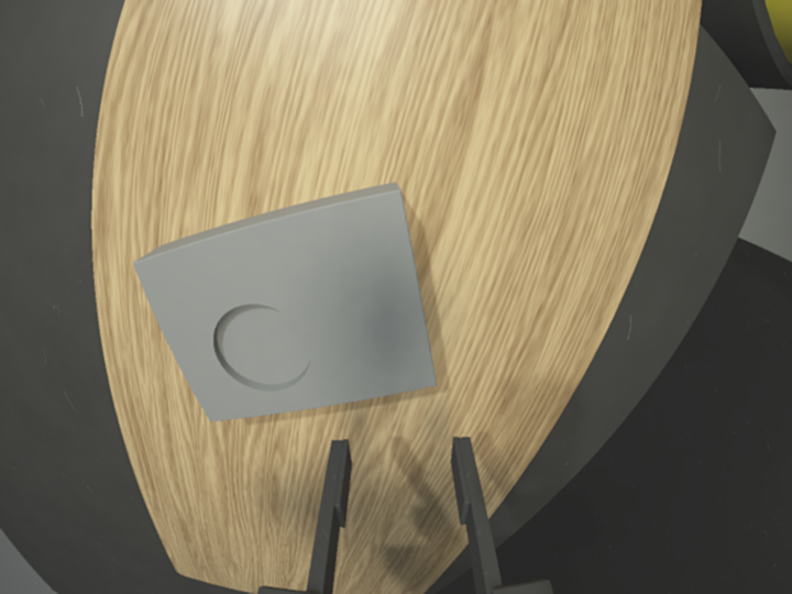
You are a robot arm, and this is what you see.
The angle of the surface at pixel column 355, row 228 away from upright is 90°.
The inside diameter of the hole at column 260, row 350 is 38 millimetres.
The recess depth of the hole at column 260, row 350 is 4 millimetres.
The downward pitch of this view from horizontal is 66°.
